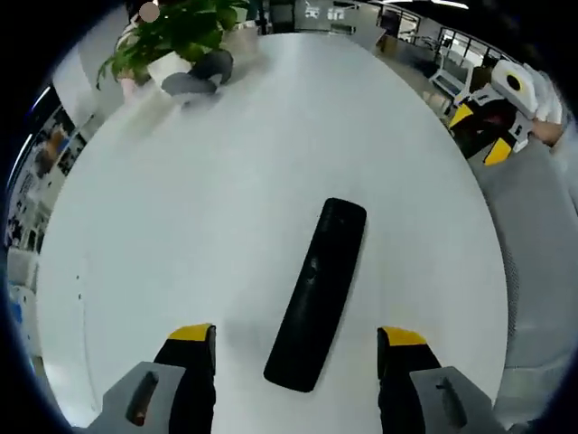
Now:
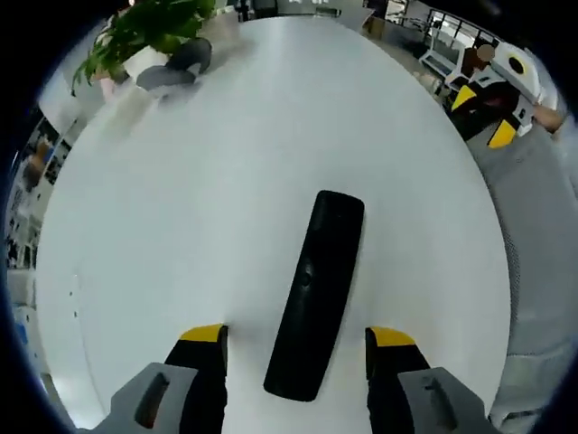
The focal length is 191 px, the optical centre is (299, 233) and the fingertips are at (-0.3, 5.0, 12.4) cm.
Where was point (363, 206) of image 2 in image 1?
[365, 214]
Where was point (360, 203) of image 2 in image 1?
[363, 211]
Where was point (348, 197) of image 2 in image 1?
[353, 205]
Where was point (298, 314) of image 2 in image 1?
[302, 307]
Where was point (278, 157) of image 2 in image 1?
[289, 167]
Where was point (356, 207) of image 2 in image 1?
[359, 214]
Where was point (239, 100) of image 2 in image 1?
[257, 113]
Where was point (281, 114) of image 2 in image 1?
[294, 128]
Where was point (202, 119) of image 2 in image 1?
[222, 128]
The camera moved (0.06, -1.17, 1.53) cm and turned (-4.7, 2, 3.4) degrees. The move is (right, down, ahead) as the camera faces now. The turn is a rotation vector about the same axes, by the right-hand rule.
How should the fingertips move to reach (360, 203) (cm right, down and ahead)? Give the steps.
In image 1: (363, 211)
Lens distortion: too large to triangulate
Estimated depth ≈ 13.2 cm
Right of the camera ≈ 4.4 cm
Down from the camera ≈ -2.2 cm
From the fingertips = (right, down, depth) - fingertips = (4.4, -2.2, 13.2) - (-0.3, 5.0, 12.4) = (4.7, -7.2, 0.8) cm
Is that point where the fingertips would close? no
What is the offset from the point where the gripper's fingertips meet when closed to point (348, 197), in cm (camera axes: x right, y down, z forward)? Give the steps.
In image 1: (353, 205)
Lens distortion: small
Corrected for the turn = (353, 205) rotated by (4.7, -2, -3.4) degrees = (344, 186)
Shift in y = 186 - 197 = -11 px
Pixels from centre = 186 - 233 = -47 px
Depth = (focal length · move down - pixels from centre · move ahead) / shift = (191 · (-1.17) - (-47) · 1.53) / (-11) = (-223.47 - (-71.91)) / (-11) = -151.56 / (-11) = 13.8 cm
Right of the camera = (x - centre x) · depth / focal length = (348 - 299) · 13.8 / 191 = 3.5 cm
Down from the camera = (y - centre y) · depth / focal length = (197 - 233) · 13.8 / 191 = -2.6 cm
From the fingertips = (right, down, depth) - fingertips = (3.5, -2.6, 13.8) - (-0.3, 5.0, 12.4) = (3.8, -7.6, 1.4) cm
Is that point where the fingertips would close? no
